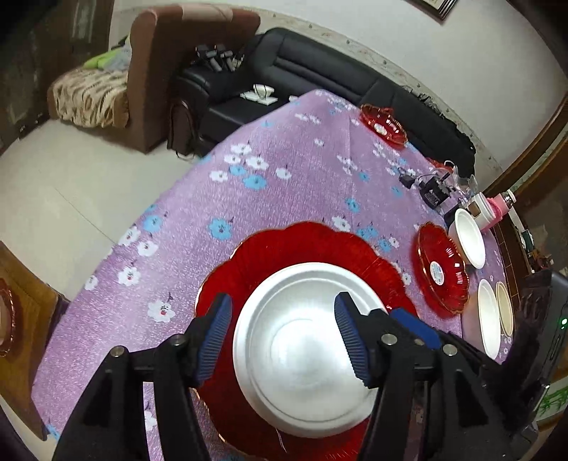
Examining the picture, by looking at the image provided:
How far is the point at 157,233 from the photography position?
0.566 feet

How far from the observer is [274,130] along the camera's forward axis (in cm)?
31.2

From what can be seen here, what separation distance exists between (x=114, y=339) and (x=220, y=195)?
0.555 ft

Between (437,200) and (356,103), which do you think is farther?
(356,103)

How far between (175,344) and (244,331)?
60 millimetres

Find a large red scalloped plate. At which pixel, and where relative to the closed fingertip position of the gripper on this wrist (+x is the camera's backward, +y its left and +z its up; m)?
[284, 248], offset (-0.039, -0.001, 0.027)

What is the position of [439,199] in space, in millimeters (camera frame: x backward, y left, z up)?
(-387, -344, 88)

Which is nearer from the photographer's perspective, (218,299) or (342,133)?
(218,299)

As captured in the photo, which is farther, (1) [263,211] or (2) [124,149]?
(2) [124,149]

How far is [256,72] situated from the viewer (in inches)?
43.49

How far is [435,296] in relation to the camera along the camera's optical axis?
245 millimetres

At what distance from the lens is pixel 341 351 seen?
15.9cm

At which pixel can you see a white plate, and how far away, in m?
(302, 351), 0.154 m

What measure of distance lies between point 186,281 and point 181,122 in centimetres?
122.9

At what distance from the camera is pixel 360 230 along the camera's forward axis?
27.7 cm

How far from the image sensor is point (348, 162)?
356 millimetres

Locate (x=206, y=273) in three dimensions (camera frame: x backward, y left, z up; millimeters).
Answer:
(-172, 64, -29)

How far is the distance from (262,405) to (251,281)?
3.35 inches

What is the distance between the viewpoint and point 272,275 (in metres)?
0.151
